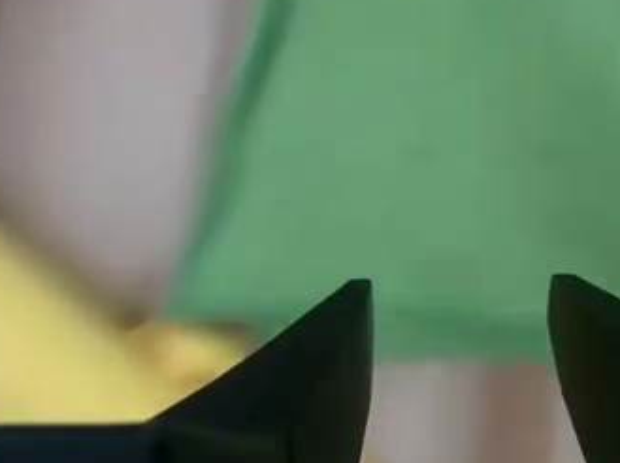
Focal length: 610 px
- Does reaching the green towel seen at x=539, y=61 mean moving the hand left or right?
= right
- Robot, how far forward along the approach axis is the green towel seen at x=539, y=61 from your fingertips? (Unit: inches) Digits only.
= 4.6
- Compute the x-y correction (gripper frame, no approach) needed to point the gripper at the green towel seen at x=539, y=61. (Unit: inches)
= 1.5 right; 1.1 up
